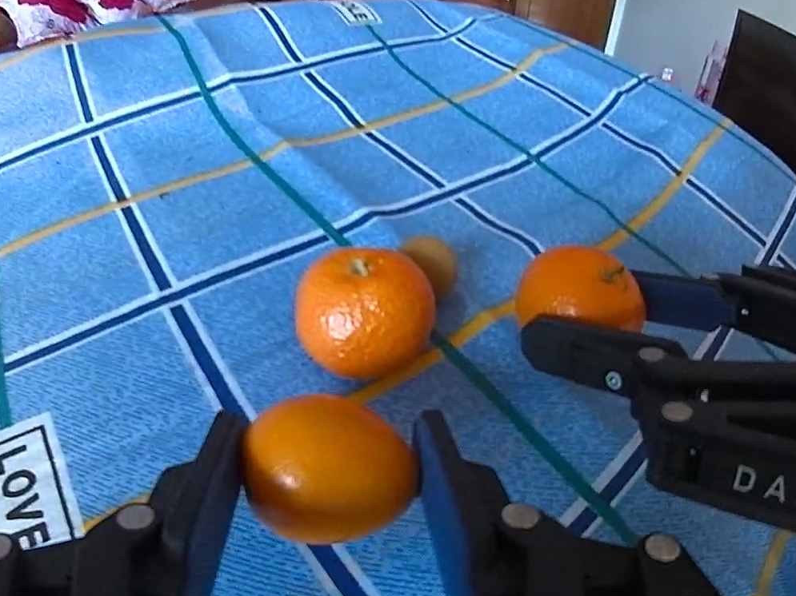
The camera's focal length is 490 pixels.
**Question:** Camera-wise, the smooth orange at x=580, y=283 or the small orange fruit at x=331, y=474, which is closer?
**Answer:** small orange fruit

